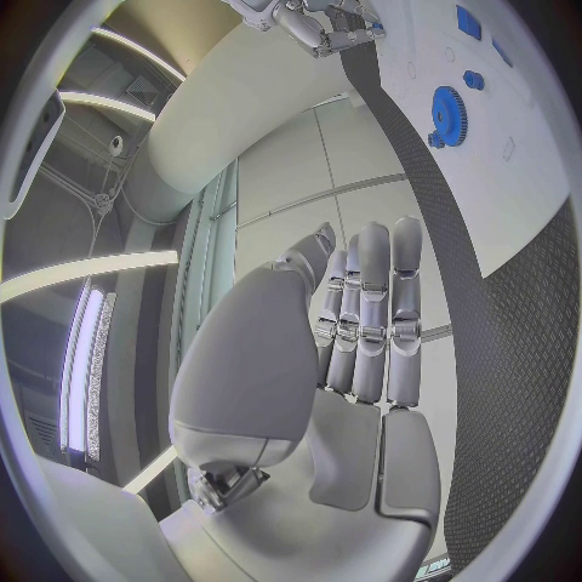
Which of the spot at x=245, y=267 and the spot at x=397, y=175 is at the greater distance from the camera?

spot at x=245, y=267

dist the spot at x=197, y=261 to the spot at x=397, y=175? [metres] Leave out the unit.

2.30

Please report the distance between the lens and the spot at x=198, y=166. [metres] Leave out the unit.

1.27

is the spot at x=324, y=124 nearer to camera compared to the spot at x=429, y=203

No.

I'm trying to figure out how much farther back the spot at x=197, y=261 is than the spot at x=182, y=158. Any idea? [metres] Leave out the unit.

0.82

